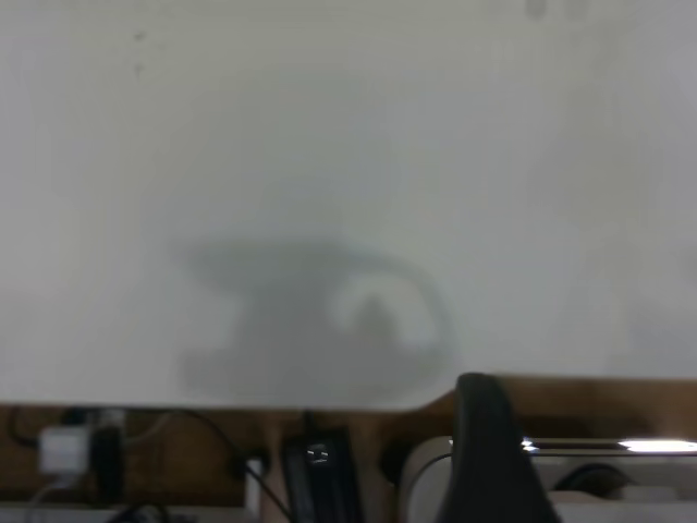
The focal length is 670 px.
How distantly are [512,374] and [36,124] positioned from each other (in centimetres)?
34.1

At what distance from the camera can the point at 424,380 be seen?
43.1 cm

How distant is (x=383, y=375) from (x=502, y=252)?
11.1 centimetres

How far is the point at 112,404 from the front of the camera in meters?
0.43

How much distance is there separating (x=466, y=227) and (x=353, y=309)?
0.09m

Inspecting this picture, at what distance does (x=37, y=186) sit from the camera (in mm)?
423

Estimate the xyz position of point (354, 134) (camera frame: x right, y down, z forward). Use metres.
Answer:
(-0.001, -0.087, 0.429)

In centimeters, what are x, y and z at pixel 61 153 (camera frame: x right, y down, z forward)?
(-18.5, -7.3, 42.4)

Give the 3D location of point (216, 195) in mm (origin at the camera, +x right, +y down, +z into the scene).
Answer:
(-89, -47, 426)

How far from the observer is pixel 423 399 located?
431 mm

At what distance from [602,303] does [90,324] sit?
32.7 centimetres

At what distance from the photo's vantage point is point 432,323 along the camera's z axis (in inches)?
16.96

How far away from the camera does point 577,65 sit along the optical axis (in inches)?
17.10

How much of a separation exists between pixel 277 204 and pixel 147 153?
8.8cm

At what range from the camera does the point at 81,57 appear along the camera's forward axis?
0.42 metres

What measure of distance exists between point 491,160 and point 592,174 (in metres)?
0.07

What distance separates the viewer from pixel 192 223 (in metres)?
0.43

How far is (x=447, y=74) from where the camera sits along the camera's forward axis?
43.2cm
